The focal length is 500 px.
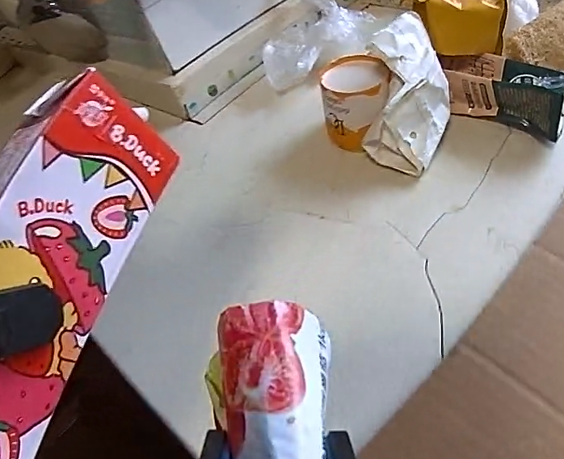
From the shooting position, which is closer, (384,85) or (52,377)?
(52,377)

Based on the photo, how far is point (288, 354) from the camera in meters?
0.106

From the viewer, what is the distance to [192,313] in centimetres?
29.6

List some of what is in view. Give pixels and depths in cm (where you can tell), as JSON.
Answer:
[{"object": "yellow pouch", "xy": [460, 15], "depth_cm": 30.4}, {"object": "green packet", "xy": [533, 96], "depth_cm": 29.1}, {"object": "clear plastic bag", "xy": [303, 40]}, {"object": "squashed tomato-print packet", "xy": [275, 407], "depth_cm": 9.8}, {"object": "orange paper cup", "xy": [351, 104], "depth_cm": 31.9}]

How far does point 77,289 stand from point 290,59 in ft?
1.021

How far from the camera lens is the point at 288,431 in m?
0.096

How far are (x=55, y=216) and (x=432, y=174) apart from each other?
246 millimetres

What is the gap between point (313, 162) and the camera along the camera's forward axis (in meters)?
0.353

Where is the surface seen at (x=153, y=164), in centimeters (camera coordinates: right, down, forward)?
(-4.3, -2.3, 16.5)

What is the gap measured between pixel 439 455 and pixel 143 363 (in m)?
0.178

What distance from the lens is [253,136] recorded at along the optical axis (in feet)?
1.278

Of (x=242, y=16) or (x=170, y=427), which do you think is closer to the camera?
(x=170, y=427)

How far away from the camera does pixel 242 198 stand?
1.140 feet

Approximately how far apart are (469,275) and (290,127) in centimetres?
18.8

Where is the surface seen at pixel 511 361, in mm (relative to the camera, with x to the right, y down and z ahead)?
(113, 61, 218)

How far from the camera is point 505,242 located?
271 mm

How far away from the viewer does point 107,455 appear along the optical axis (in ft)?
1.651

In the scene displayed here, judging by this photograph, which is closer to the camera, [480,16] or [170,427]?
[170,427]
